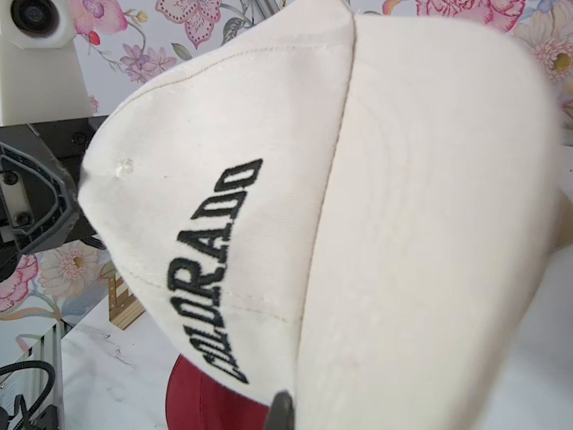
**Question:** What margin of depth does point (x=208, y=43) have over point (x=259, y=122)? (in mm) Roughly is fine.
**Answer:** Roughly 632 millimetres.

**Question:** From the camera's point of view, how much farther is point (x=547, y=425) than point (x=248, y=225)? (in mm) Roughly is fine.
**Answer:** Roughly 157 millimetres.

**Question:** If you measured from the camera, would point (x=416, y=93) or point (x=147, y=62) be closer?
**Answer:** Point (x=416, y=93).

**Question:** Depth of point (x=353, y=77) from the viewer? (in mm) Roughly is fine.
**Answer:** Roughly 104 millimetres.

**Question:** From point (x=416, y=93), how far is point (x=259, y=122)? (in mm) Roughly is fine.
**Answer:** Roughly 63 millimetres.

